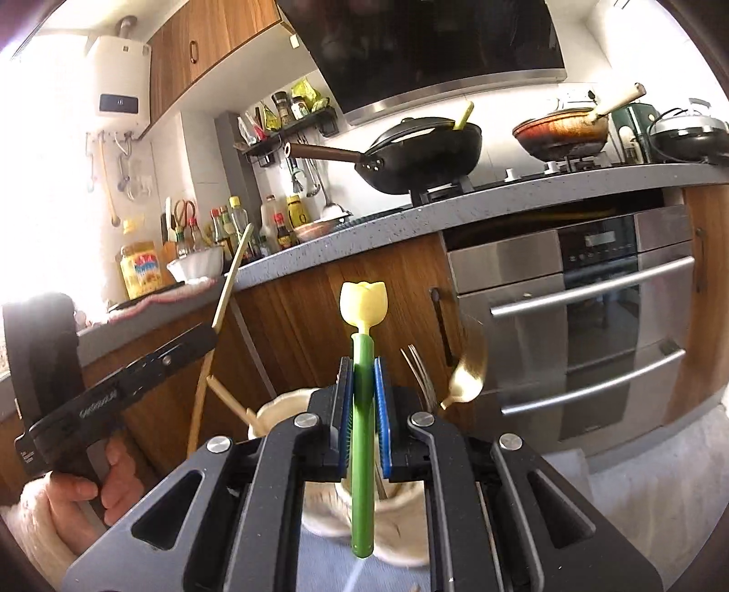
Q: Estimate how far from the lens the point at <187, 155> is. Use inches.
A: I'd say 33.2 inches.
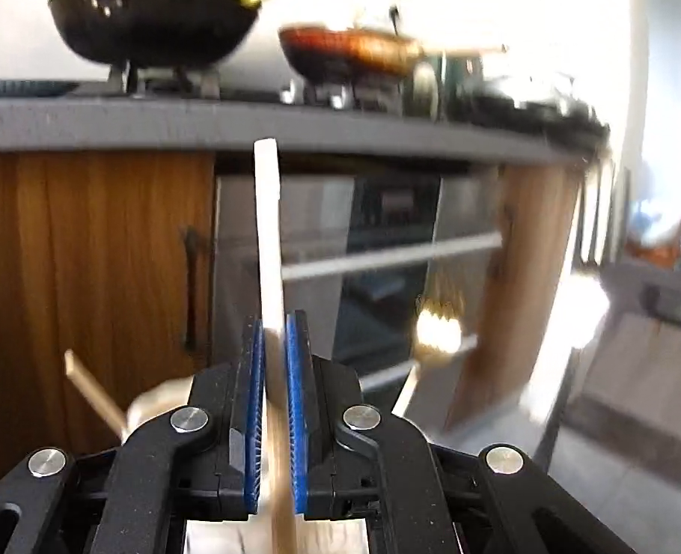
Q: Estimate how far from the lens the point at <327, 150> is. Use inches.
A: I'd say 21.3 inches.
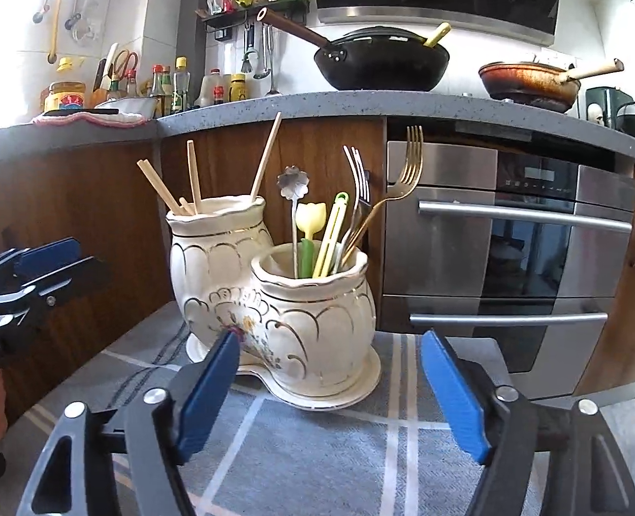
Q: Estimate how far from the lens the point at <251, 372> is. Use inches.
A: I'd say 9.4 inches.
